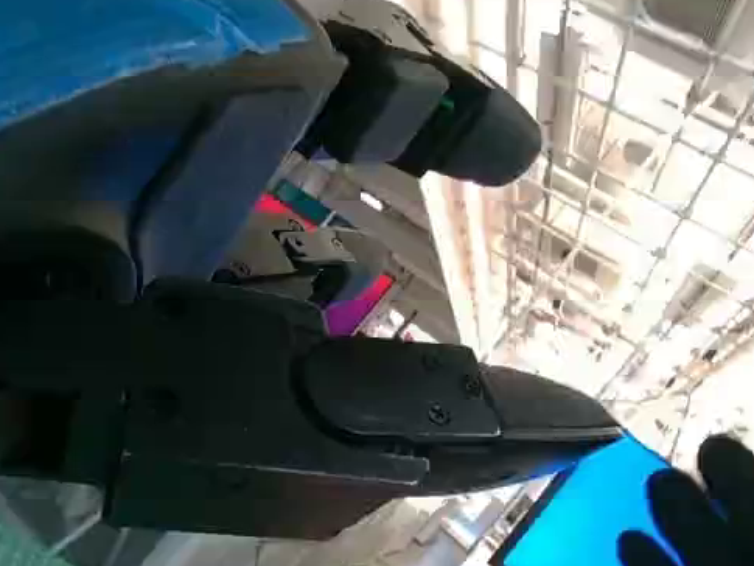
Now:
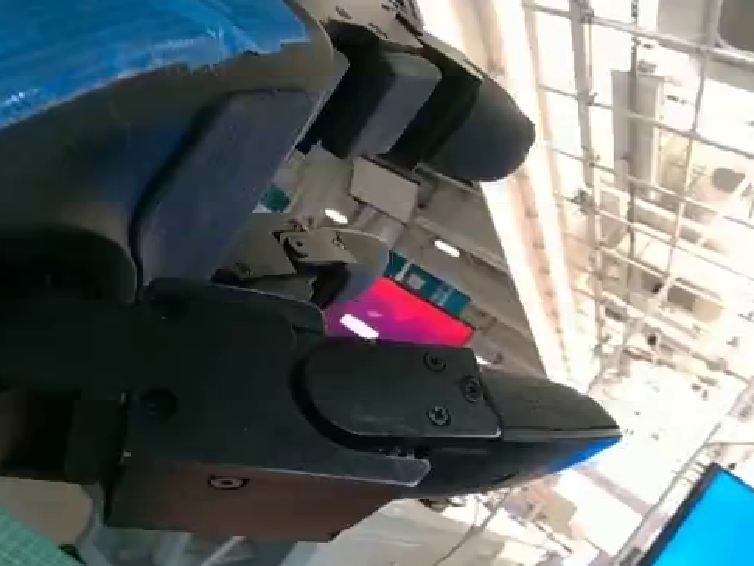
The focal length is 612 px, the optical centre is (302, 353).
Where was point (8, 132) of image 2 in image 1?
on the gripper
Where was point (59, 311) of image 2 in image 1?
on the gripper
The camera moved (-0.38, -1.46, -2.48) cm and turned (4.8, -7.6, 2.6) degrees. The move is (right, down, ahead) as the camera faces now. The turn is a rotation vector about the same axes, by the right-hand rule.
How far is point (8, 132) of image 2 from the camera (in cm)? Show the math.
In image 1: it moves with the camera, so can't triangulate
Depth by eye ≈ 5.2 cm
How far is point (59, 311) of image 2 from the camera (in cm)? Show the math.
In image 1: it moves with the camera, so can't triangulate
Depth by eye ≈ 6.6 cm
